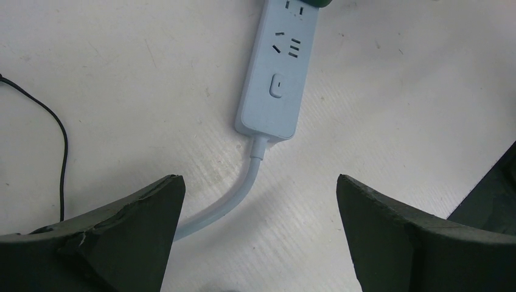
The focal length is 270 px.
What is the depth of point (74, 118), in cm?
17.5
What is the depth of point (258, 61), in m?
0.199
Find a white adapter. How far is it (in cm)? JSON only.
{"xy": [268, 115], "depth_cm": 19.8}
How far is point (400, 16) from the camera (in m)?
0.291
